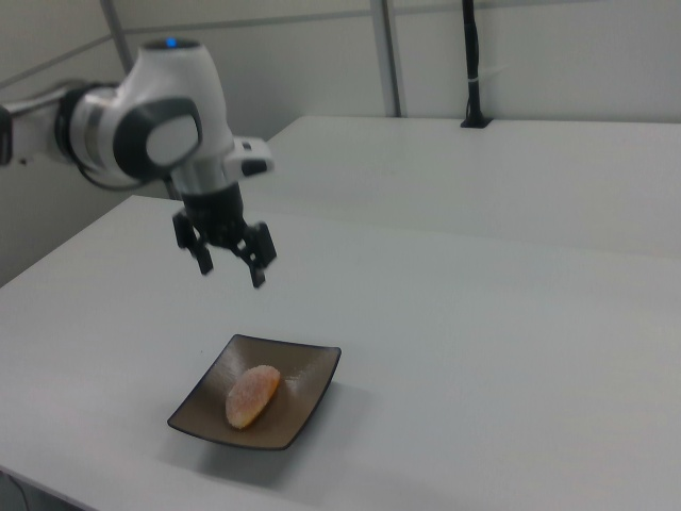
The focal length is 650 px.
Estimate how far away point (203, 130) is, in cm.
75.2
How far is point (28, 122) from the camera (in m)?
0.688
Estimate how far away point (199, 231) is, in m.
0.888
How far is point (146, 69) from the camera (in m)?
0.696
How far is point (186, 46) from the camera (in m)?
0.710
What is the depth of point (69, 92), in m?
0.718
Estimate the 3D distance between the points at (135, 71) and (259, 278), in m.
0.323
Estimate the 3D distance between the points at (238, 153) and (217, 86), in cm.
8.6
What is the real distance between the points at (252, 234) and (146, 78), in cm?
23.9
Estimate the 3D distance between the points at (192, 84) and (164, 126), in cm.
6.9
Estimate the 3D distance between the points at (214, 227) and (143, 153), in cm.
18.0
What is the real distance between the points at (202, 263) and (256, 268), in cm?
10.0
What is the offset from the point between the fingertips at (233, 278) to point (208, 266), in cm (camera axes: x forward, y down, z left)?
1.2, -1.7, 3.9
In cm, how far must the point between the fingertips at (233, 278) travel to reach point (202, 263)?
4.9
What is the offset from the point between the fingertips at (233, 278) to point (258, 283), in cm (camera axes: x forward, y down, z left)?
-3.2, 0.6, -4.0
